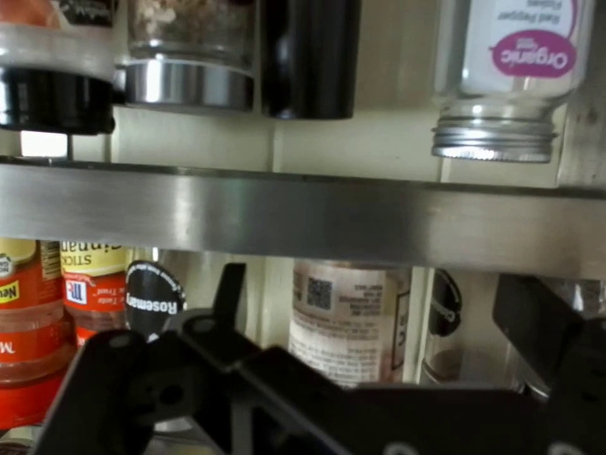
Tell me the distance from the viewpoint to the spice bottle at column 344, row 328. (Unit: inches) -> About 6 inches.
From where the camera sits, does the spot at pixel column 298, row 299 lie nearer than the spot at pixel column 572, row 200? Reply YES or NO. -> NO.
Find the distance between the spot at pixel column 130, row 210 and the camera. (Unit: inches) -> About 6 inches.
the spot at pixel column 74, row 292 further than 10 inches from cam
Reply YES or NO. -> NO.
